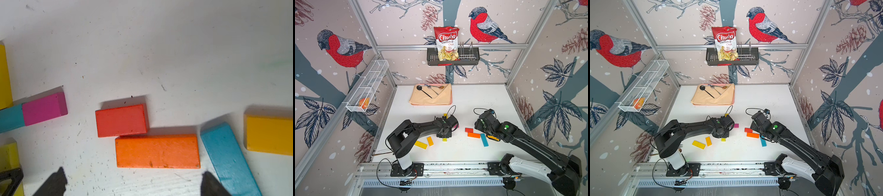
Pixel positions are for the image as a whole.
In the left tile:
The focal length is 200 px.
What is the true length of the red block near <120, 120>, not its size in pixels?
Around 6.0 centimetres long.

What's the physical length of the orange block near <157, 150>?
That's around 8.8 centimetres.

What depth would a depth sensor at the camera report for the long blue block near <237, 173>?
18.8 centimetres or so.

